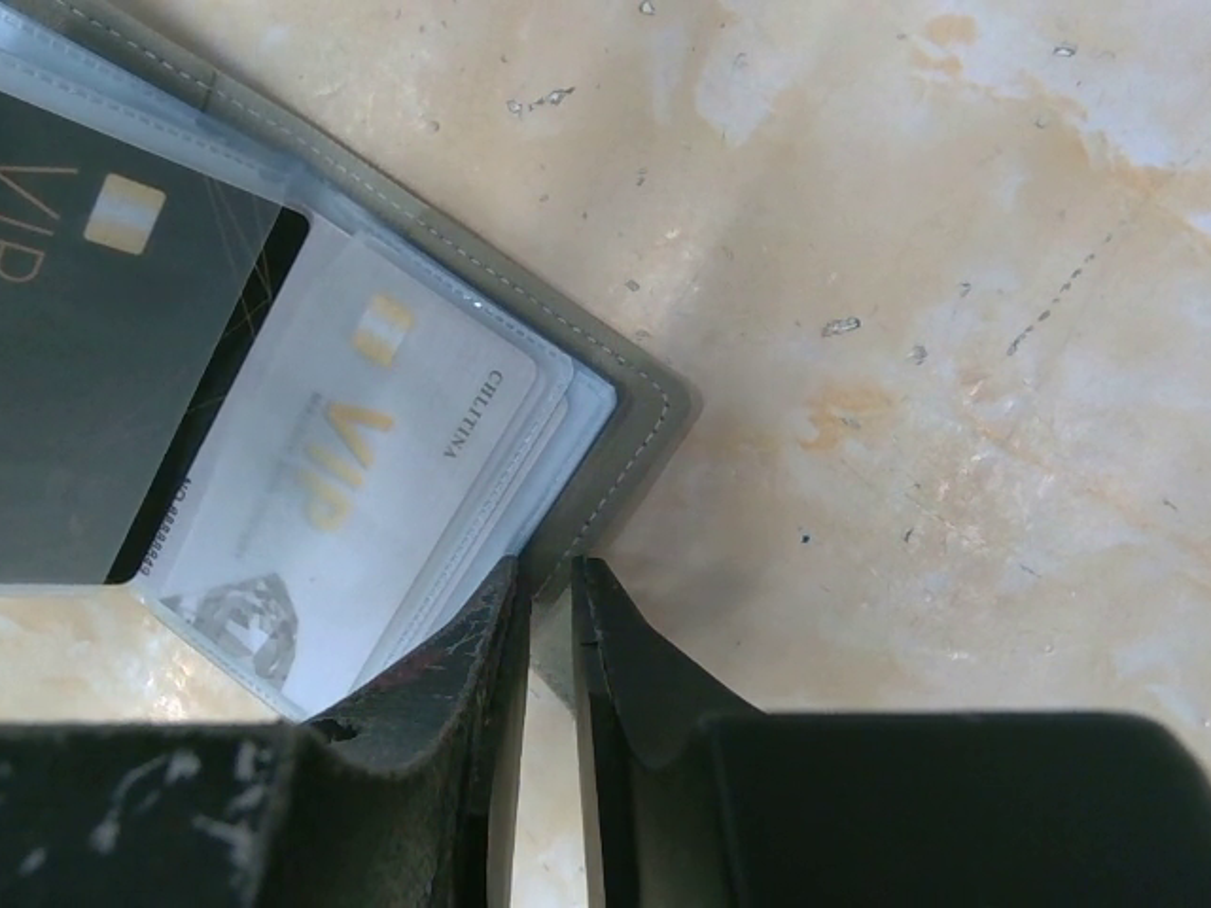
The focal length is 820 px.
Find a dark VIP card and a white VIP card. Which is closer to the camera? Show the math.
Dark VIP card: pixel (74, 265), depth ≈ 12.6 cm
White VIP card: pixel (358, 434), depth ≈ 14.6 cm
Comparison: 12.6 < 14.6
Answer: dark VIP card
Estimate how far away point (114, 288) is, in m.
0.132
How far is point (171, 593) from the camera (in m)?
0.163
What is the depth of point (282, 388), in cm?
14.8
